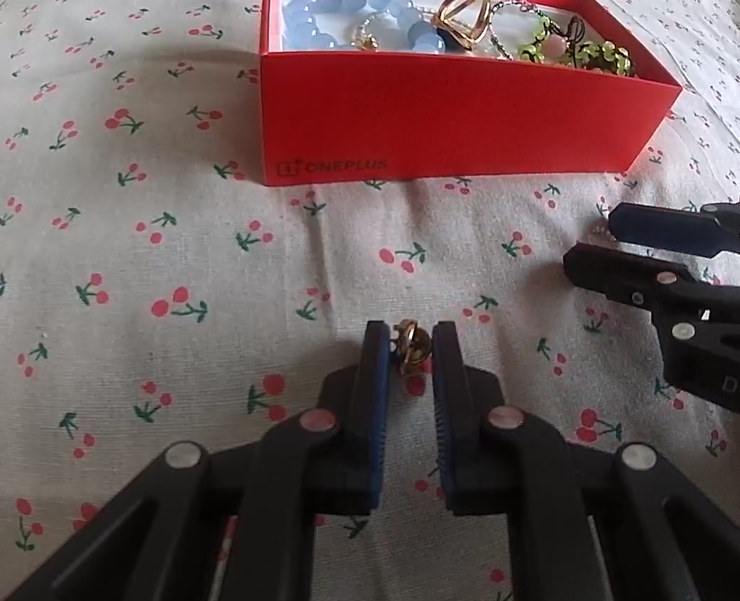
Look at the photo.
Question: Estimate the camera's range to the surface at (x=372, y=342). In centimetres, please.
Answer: About 11.1cm.

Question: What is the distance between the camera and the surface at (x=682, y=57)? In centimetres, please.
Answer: About 25.9cm.

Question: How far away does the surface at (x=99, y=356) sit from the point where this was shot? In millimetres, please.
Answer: About 118mm.

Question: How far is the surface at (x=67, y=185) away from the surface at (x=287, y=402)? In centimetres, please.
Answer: About 11.8cm.

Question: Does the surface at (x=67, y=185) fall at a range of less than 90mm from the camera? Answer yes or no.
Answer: No.

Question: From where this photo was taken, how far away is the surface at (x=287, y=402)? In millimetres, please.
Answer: About 122mm.

